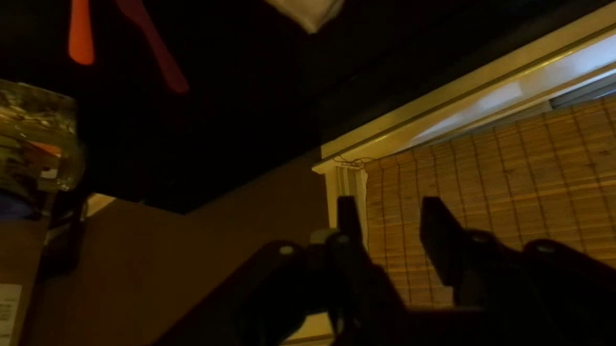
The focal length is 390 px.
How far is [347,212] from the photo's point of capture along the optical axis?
0.16 m

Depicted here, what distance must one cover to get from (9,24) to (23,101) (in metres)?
0.09

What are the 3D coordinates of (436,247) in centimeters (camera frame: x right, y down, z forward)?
(5.0, 2.9, 15.0)

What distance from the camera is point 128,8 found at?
0.35m

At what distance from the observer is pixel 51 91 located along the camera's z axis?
1.445 feet

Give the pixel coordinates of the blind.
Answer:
[508,193]

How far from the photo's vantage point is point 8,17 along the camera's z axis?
13.88 inches

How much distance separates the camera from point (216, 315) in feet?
0.30

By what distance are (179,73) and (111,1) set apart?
0.10m

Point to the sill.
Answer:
(429, 106)

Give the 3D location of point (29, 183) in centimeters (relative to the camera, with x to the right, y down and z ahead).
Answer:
(-29.4, 1.1, 41.9)

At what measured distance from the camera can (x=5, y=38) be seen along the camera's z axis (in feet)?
1.22

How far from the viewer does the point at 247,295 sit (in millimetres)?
99

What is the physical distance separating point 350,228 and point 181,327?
0.232ft

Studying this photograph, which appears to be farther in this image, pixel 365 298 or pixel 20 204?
pixel 20 204

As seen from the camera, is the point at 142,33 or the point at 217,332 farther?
the point at 142,33

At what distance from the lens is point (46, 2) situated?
0.34 m

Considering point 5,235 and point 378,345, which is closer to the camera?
point 378,345

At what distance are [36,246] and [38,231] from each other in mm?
22
